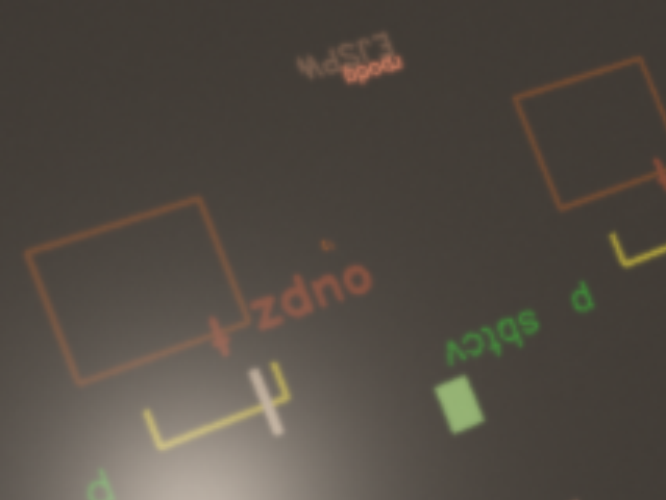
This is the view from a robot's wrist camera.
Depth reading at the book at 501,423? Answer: 0.115 metres.
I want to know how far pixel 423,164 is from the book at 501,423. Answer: 0.033 metres.
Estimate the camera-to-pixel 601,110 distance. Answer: 0.129 metres.
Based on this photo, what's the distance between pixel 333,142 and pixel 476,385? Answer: 0.034 metres.
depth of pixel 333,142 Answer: 0.120 metres.
